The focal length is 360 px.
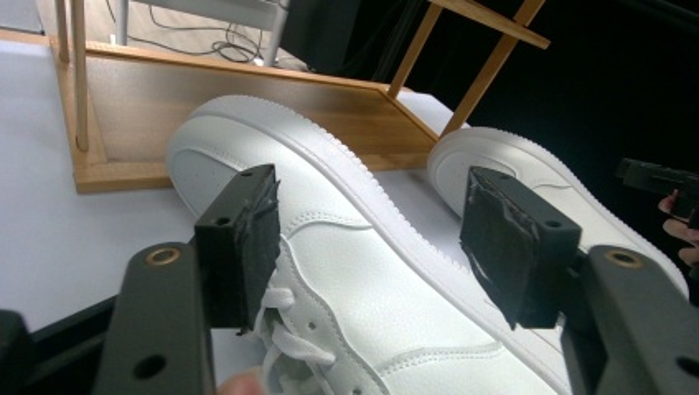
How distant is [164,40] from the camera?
1.95 meters

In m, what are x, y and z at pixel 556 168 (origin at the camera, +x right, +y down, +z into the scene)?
(0.204, -0.029, 0.351)

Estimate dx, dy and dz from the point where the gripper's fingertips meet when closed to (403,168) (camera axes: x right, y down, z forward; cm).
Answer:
(6.2, -3.2, 33.9)

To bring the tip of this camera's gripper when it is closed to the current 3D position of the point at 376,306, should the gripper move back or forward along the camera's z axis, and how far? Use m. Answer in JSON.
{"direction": "forward", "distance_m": 0.048}

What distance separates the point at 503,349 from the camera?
164mm

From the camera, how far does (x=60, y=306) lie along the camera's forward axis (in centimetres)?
18.5

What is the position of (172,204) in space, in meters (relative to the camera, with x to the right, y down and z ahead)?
(-0.131, 0.005, 0.263)

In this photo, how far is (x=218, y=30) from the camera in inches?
93.62

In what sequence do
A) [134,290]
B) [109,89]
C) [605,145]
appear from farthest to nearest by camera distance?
[605,145] → [109,89] → [134,290]

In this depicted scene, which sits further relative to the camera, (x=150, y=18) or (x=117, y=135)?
(x=150, y=18)

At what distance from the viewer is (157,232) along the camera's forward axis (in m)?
0.24

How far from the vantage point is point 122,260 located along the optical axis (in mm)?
217

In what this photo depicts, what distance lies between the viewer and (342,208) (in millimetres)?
177

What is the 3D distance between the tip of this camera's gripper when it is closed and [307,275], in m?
0.07

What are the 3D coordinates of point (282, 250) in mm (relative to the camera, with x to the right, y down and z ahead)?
(-30, 24, 163)

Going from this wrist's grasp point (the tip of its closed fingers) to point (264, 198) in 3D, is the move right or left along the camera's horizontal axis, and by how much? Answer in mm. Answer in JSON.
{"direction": "left", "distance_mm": 27}

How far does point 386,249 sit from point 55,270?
0.18 m

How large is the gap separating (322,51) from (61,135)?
218.0 cm

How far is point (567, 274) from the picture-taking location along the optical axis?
7.5 cm

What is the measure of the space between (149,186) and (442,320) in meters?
0.23

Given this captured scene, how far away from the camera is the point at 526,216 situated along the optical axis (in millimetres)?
80

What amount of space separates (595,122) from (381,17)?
1232 mm

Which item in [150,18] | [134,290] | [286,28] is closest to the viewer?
[134,290]

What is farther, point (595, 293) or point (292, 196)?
point (292, 196)

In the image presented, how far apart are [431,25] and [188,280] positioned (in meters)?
0.58

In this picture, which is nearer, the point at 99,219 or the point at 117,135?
the point at 99,219

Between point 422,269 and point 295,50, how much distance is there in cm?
253.0
